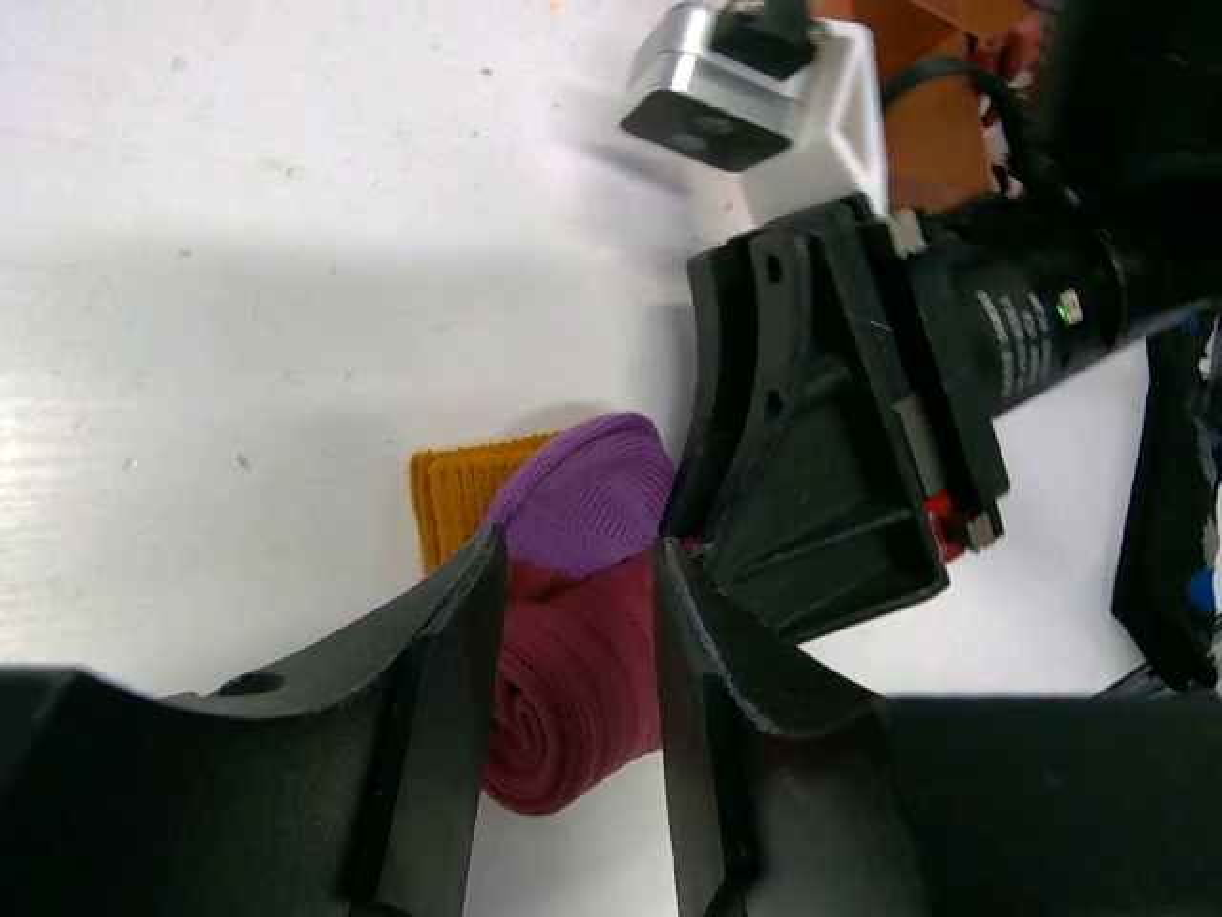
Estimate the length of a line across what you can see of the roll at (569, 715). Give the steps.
Actual size ≈ 5.0 cm
Endpoints: (563, 589), (573, 799)
Apparent size = √((573 − 563)² + (799 − 589)²) = 210 px
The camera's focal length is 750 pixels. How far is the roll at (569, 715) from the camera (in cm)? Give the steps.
Depth = focal length × actual size / apparent size = 750 × 5.0 / 210 = 17.9 cm
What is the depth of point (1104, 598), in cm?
42.2
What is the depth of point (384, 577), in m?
0.190
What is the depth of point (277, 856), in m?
0.057
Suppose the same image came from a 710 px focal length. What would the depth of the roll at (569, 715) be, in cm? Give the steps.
Depth = focal length × actual size / apparent size = 710 × 5.0 / 210 = 16.9 cm
